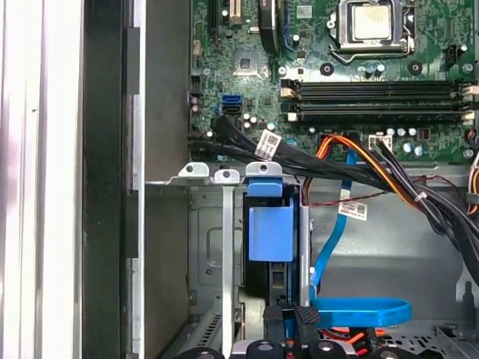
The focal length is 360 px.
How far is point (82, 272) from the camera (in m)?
0.164
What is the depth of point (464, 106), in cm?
29.0
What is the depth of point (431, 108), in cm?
29.8
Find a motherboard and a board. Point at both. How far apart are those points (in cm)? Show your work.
Motherboard: pixel (311, 50), depth ~ 31.8 cm
Board: pixel (444, 2), depth ~ 31.0 cm
Gap in the image plane ~ 12.2 cm
Depth gap = 31.8 - 31.0 = 0.8 cm
Straight-line distance = sqrt(gap in the image plane**2 + depth gap**2) = sqrt(12.2**2 + 0.8**2) = 12.2 cm
